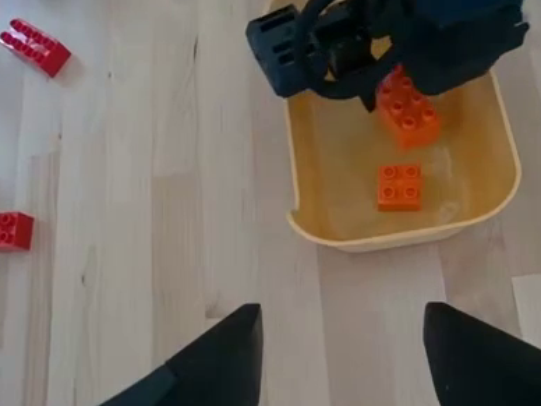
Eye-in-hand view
[request] Would the square orange brick located at (400, 186) go between two walls 2cm apart?
1) Yes 2) No
[reply] 2
[request] At what distance from the camera does the square orange brick located at (400, 186) appear?
1) 48.3cm 2) 24.4cm 3) 34.4cm
[reply] 3
